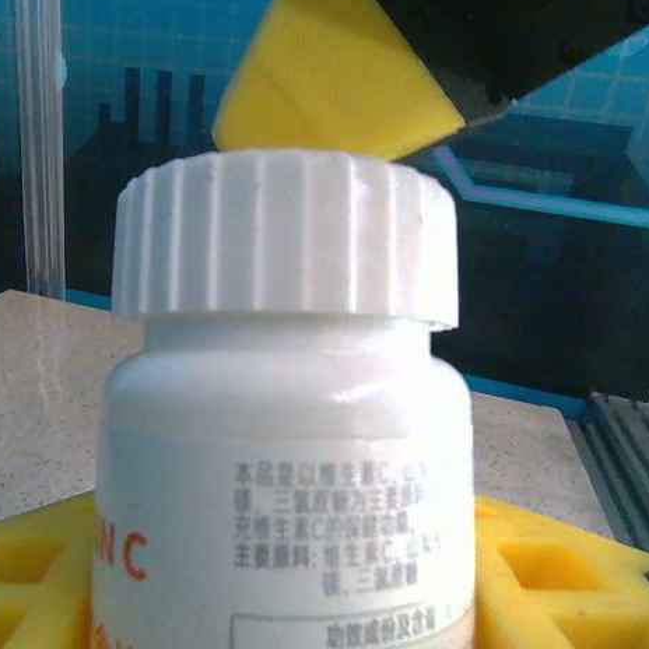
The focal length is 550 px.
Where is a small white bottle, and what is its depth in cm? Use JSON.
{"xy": [287, 501], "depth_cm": 4.4}
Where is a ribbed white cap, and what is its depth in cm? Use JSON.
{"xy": [249, 230], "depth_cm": 4.8}
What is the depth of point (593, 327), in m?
0.606
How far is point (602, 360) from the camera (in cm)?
61.4
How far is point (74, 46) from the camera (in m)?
0.677
